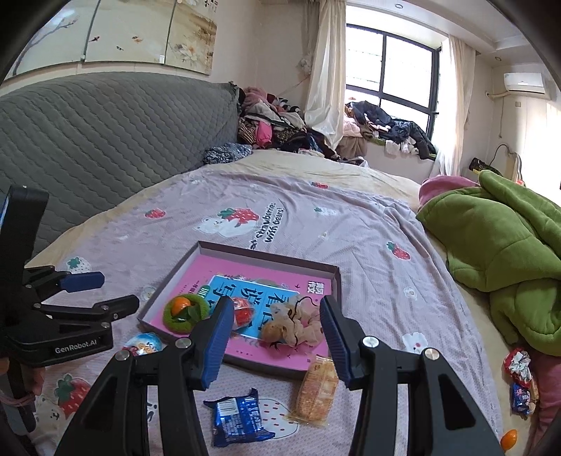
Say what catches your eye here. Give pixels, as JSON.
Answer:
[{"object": "green quilt", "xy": [508, 246]}, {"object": "small orange fruit", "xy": [508, 437]}]

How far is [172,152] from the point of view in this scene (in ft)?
3.11

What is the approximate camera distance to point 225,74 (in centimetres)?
150.6

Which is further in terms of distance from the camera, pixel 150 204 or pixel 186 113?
pixel 186 113

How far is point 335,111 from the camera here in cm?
199.0

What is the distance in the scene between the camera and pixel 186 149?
1052 millimetres

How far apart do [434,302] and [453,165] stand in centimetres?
250.3

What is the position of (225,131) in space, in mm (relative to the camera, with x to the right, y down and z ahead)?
(-393, -837, 1396)

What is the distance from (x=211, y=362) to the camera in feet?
0.24

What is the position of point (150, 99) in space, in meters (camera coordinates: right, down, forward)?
(-0.605, -0.692, 0.710)

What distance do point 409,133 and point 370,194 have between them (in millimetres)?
2087

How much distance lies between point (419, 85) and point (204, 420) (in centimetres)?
395.0

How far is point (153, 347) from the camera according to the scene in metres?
0.22

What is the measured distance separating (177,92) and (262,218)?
3.196 feet

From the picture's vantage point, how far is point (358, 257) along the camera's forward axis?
484 mm

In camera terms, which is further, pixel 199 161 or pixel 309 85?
pixel 309 85

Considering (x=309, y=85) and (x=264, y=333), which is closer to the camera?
(x=264, y=333)

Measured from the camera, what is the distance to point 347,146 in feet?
7.49
